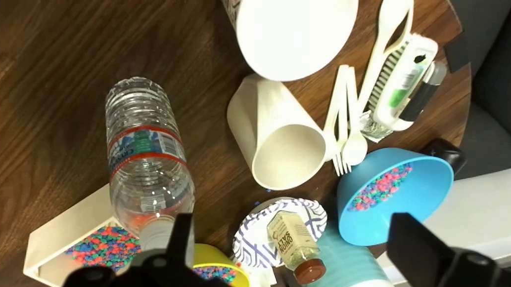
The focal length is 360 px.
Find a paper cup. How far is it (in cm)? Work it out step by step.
Position in the image: (283, 139)
Edge pixels: (249, 75), (302, 183)
Size in pixels = √((302 − 249)² + (183 − 75)²) = 120 px
Real size ≈ 12.7 cm
Distance = focal length × real size / size in pixels = 360 × 12.7 / 120 = 38.1 cm
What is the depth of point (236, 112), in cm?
38.4
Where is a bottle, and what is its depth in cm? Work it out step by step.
Position in the image: (151, 179)
Edge pixels: (110, 173), (184, 152)
Size in pixels = √((184 − 110)² + (173 − 152)²) = 77 px
Real size ≈ 5.8 cm
Distance = focal length × real size / size in pixels = 360 × 5.8 / 77 = 27.1 cm
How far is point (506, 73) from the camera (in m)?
1.399
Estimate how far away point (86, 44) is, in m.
0.335
